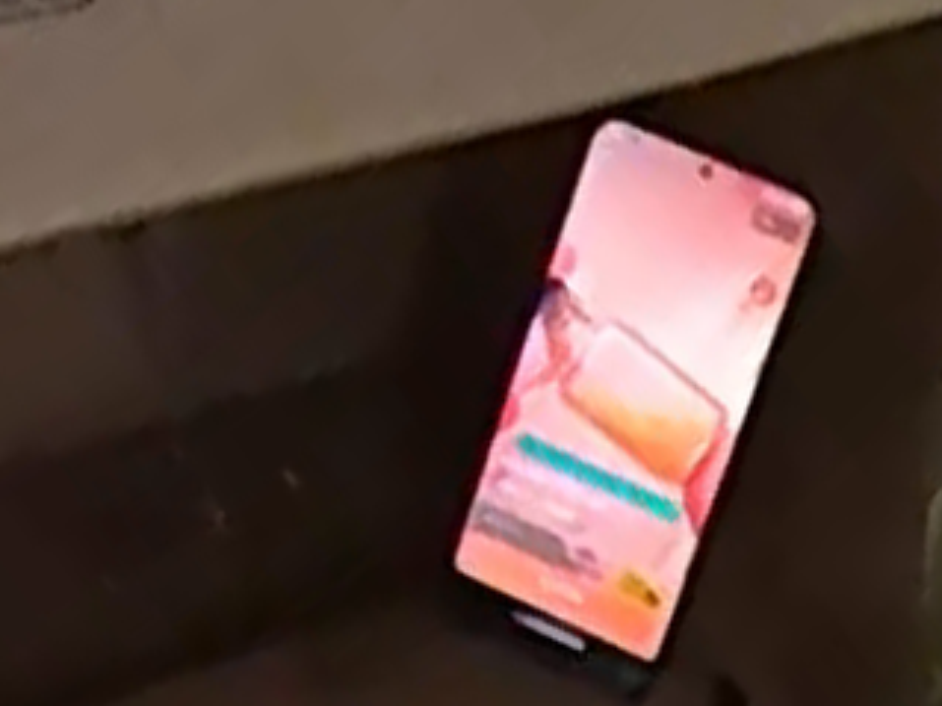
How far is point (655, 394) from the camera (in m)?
0.660
